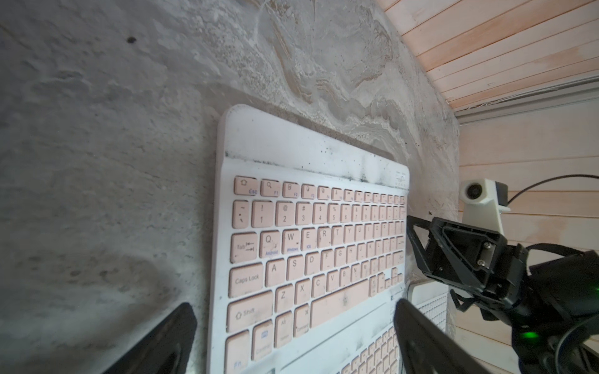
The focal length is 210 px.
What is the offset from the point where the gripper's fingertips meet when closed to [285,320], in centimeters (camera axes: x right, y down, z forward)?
(-0.6, 3.0, 4.3)

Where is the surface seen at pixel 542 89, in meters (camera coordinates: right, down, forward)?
(0.582, -0.224, 0.491)

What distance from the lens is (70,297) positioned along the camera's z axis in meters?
0.078

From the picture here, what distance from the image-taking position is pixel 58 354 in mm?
76

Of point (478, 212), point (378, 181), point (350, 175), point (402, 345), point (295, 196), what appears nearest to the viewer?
point (402, 345)

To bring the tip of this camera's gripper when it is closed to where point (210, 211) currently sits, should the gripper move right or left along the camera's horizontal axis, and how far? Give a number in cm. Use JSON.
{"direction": "left", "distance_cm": 4.6}

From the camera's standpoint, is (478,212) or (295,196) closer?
(295,196)

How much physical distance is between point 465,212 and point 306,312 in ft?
0.881

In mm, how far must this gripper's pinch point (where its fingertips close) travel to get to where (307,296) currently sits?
62

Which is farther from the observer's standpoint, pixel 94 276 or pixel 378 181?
pixel 378 181

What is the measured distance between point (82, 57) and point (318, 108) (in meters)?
0.139

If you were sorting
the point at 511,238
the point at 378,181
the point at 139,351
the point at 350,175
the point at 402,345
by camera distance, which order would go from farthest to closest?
the point at 511,238
the point at 378,181
the point at 350,175
the point at 402,345
the point at 139,351

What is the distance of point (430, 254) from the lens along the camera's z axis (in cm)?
26.4

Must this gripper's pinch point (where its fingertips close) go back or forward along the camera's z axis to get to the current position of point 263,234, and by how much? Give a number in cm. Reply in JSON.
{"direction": "forward", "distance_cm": 3.1}

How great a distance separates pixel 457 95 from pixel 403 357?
63.7 centimetres

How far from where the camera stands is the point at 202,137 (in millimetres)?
111

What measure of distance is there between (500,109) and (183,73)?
754mm

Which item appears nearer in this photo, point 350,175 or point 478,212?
point 350,175

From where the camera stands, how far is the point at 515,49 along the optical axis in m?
0.374

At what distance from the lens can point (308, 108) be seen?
0.165 m

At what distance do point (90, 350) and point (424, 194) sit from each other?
16.49 inches

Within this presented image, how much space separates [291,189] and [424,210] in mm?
323

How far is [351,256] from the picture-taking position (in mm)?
191

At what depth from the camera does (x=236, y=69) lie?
124 millimetres

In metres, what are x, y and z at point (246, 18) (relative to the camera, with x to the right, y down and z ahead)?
(-0.029, -0.099, 0.128)

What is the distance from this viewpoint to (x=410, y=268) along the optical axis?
31.9 cm

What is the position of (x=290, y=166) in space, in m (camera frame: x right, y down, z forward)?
(-0.002, -0.015, 0.143)
